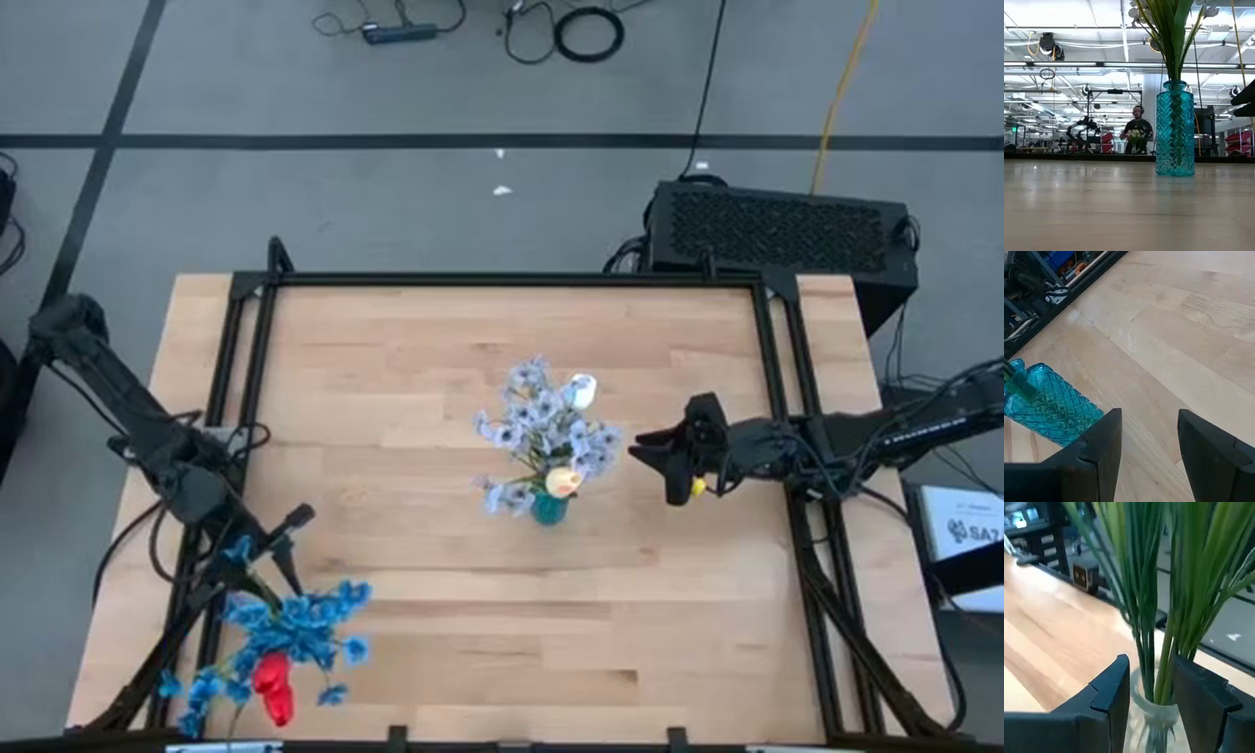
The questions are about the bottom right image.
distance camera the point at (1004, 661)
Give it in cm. 30.1 cm
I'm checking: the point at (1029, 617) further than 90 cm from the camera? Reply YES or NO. NO
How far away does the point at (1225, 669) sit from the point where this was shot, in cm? 28.8 cm
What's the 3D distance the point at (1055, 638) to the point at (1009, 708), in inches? 4.7 in
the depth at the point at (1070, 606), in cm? 40.9 cm
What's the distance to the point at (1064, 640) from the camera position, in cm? 33.5 cm
